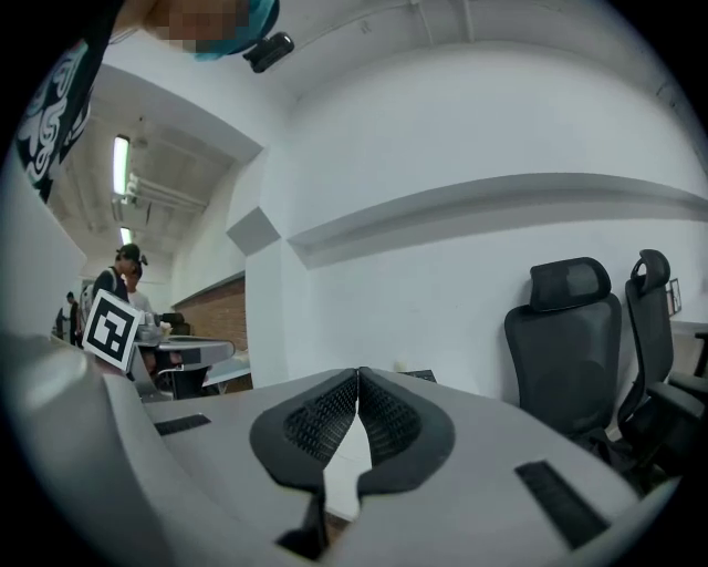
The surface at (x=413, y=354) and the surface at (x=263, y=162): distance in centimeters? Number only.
137.2
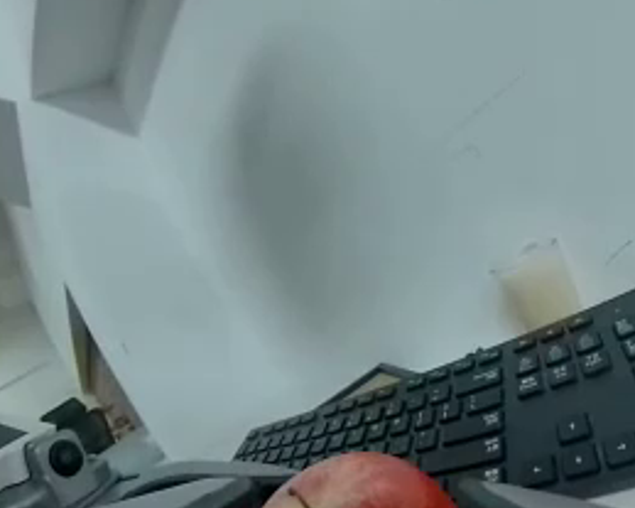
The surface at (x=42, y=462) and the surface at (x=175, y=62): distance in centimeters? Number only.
56.1
